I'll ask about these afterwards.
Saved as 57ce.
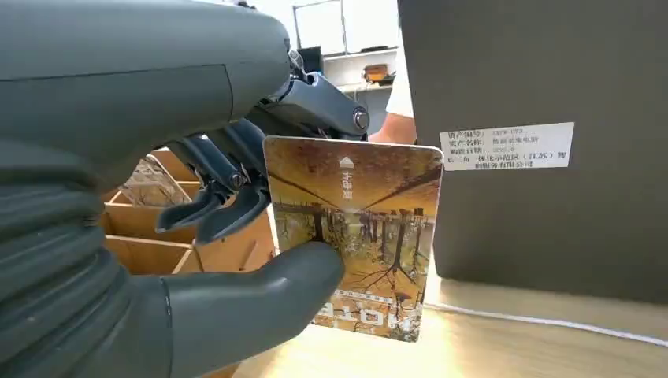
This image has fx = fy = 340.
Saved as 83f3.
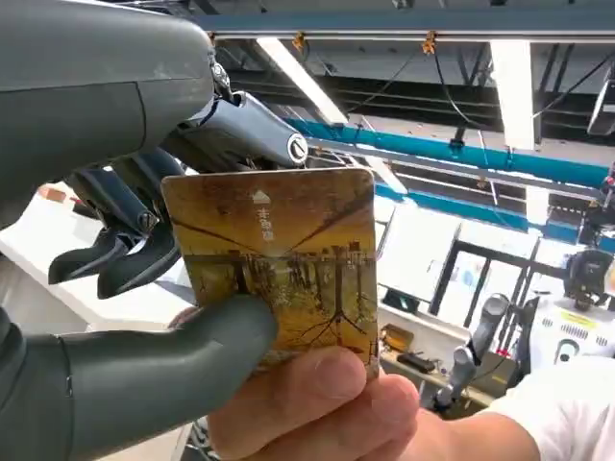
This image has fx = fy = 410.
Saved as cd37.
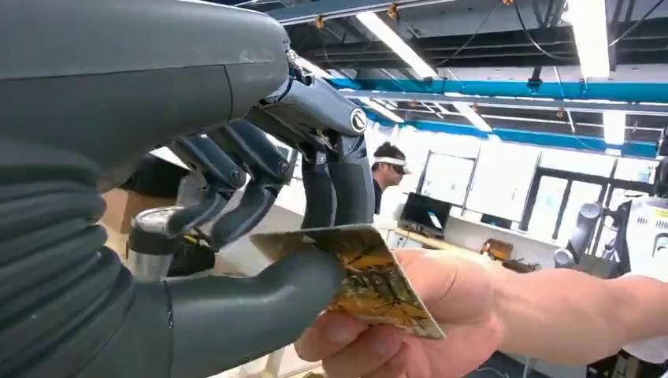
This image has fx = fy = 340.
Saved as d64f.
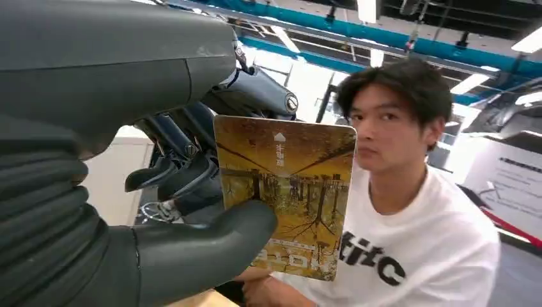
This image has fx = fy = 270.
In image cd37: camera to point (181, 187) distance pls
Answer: About 0.975 metres
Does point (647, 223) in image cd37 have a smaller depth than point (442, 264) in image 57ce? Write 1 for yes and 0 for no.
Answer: 0
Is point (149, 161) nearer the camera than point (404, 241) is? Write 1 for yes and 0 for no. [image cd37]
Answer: 1
